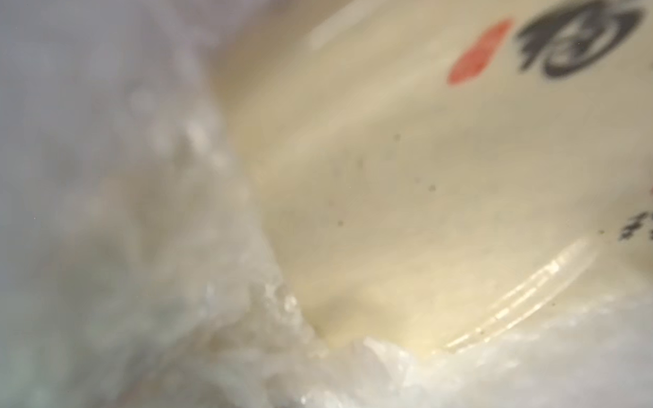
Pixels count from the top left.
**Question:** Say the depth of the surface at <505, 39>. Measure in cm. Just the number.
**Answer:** 5.9

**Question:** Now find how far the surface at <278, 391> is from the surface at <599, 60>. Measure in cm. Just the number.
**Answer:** 9.2

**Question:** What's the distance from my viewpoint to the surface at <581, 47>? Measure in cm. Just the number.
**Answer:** 6.3

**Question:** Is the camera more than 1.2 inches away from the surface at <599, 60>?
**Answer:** Yep

